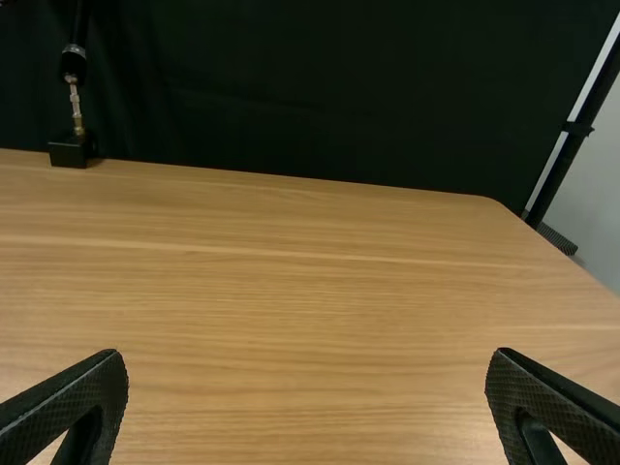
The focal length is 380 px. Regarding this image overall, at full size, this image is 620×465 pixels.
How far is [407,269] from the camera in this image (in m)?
0.431

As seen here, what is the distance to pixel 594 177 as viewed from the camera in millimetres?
1554

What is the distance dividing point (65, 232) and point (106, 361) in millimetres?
371

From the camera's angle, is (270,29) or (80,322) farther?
(270,29)

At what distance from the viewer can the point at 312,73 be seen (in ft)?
2.063

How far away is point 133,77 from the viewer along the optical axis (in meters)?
0.610

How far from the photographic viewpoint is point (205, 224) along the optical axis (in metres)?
0.451

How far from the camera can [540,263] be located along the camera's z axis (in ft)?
1.614

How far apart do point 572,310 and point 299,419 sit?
0.342 metres

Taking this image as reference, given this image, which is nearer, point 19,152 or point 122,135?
point 19,152

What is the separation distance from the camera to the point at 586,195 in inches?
62.46

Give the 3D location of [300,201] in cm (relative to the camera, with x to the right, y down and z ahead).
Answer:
(-0.4, -4.6, 54.5)

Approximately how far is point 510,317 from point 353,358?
0.190 m

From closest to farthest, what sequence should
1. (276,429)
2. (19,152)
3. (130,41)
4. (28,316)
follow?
(276,429)
(28,316)
(19,152)
(130,41)

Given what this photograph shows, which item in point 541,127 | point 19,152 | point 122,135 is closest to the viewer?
point 19,152

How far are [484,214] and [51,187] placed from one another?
62.8 centimetres

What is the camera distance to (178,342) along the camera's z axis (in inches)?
11.53

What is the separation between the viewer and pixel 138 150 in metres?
0.670

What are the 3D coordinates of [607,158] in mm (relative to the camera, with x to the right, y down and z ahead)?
(1227, -306, 1501)

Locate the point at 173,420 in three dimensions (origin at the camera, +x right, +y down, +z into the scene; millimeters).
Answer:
(-83, 120, 238)

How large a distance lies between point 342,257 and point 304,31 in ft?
1.275

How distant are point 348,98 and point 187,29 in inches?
11.07

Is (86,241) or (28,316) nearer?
(28,316)
